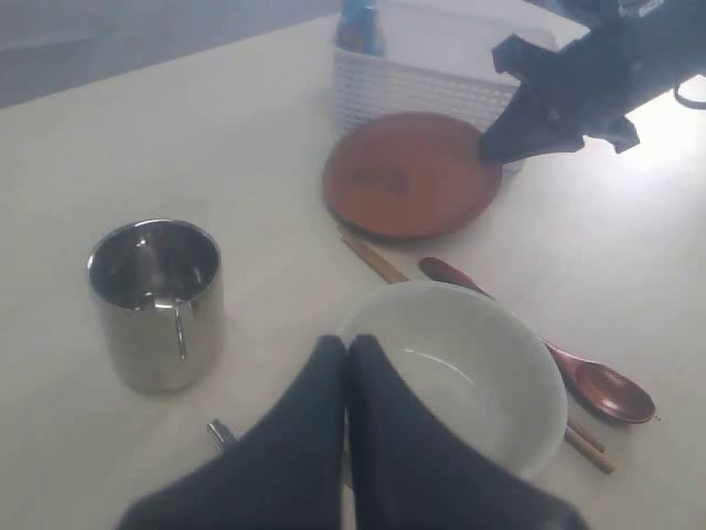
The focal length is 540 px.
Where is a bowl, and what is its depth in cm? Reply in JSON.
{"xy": [462, 354], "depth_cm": 35.3}
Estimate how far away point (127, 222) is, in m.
0.421
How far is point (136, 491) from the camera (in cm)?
28.0
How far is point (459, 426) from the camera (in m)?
0.322
